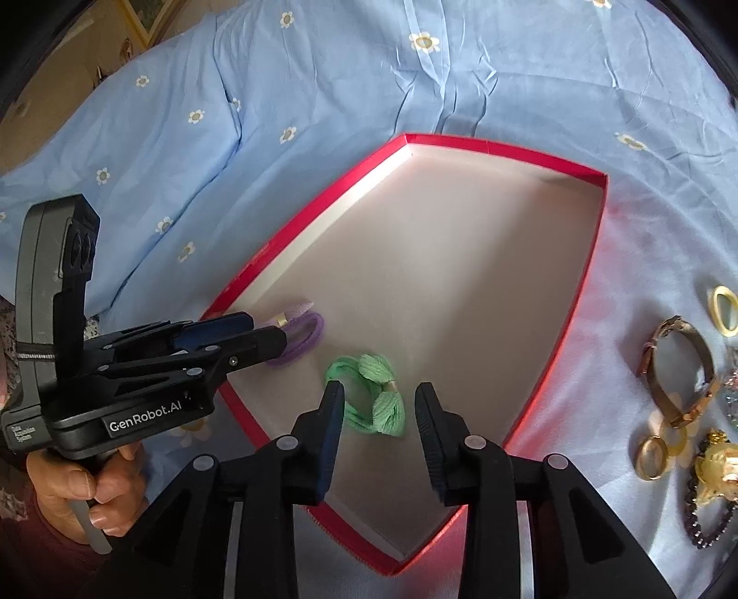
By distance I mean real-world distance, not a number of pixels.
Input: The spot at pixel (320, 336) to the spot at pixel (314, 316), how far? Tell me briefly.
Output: Estimated: 0.014m.
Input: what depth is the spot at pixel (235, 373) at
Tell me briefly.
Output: The depth is 0.188m.
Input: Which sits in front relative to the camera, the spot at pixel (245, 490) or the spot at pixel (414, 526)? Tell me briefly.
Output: The spot at pixel (245, 490) is closer to the camera.
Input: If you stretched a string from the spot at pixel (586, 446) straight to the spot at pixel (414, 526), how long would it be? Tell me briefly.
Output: Roughly 0.088m.
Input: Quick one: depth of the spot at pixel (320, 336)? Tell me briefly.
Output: I'd estimate 0.181m.
